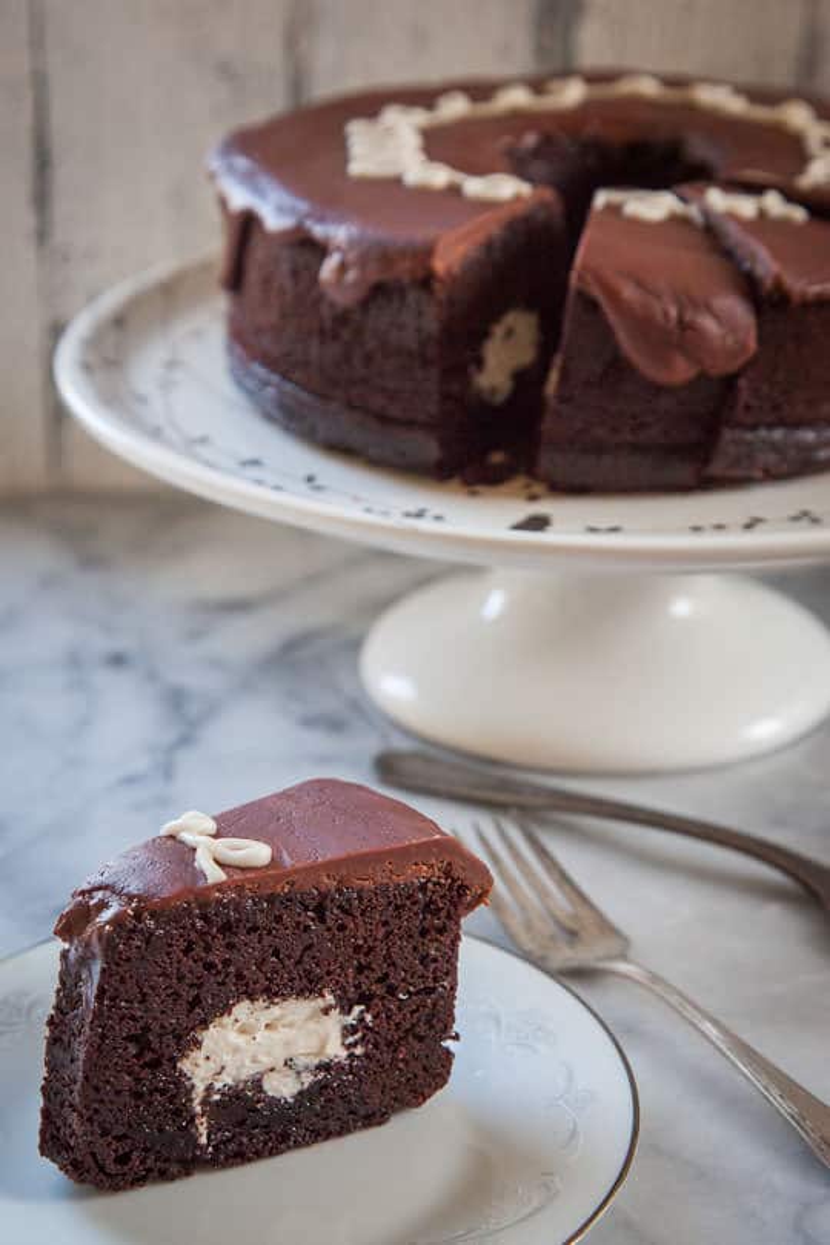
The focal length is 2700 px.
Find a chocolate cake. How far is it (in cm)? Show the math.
Position in the image: (255, 986)
Edges: (40, 1133), (458, 844)
Size in the image = √((458 − 40)² + (1133 − 844)²) = 508 px
True size ≈ 10.5 cm
Depth = focal length × true size ÷ size in the image = 2700 × 10.5 ÷ 508 = 55.8 cm
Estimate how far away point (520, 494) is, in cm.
70.4
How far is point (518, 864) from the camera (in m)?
0.657
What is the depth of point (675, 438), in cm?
69.7
